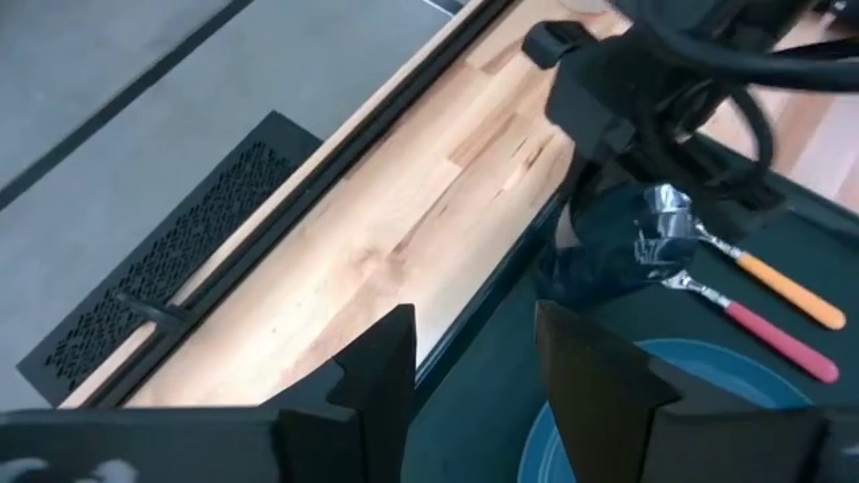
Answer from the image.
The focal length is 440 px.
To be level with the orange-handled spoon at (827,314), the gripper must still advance 234 mm.
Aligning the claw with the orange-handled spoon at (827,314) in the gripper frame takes 329 mm right and 127 mm down.
